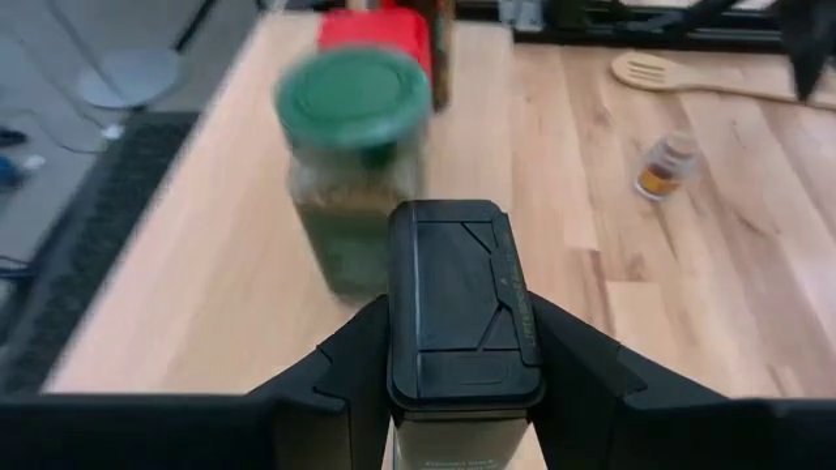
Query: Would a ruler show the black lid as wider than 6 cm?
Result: No.
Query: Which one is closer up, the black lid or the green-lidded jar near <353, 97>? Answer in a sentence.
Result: Between the black lid and the green-lidded jar near <353, 97>, the one that comes first in depth is the black lid.
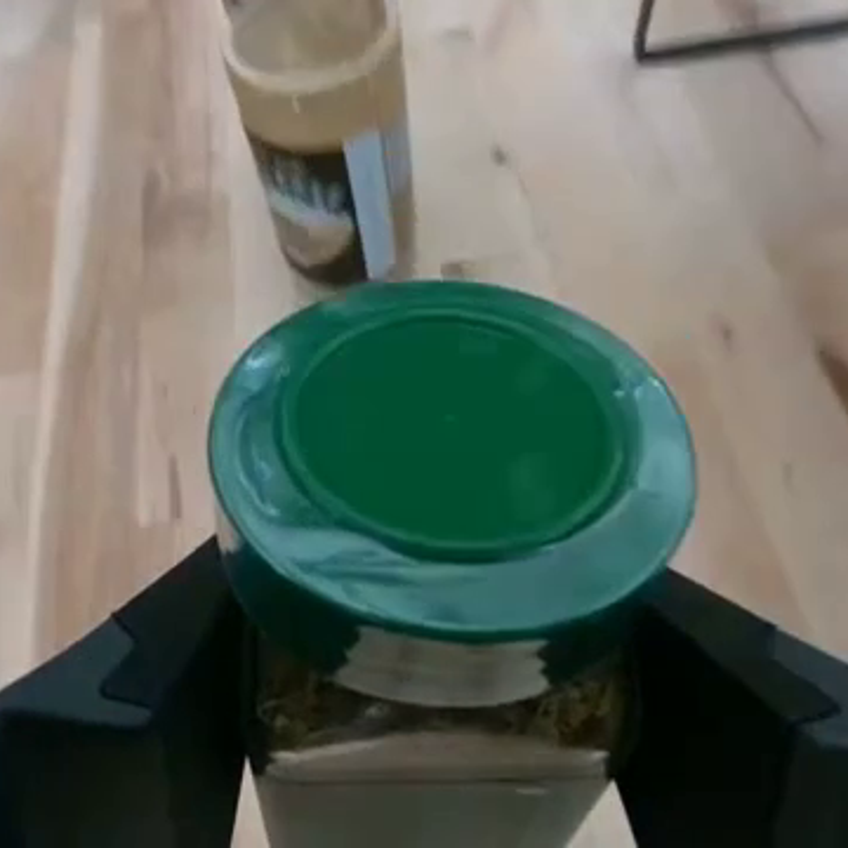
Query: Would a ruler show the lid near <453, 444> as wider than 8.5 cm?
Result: No.
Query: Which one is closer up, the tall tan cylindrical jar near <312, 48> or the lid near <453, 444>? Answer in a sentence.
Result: Between the tall tan cylindrical jar near <312, 48> and the lid near <453, 444>, the one that comes first in depth is the lid.
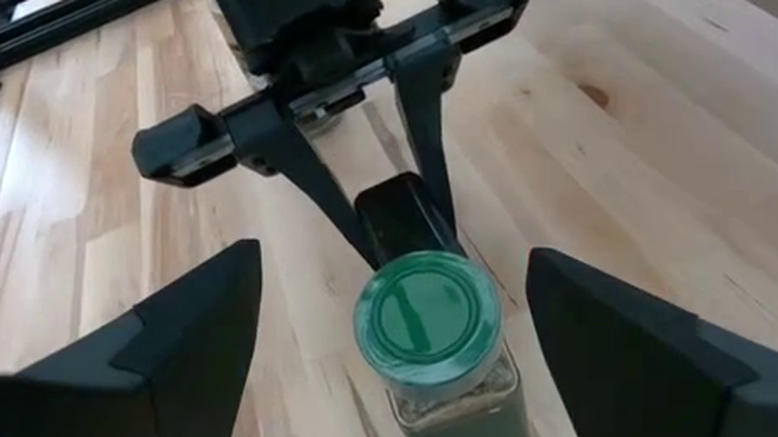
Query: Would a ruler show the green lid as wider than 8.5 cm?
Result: No.
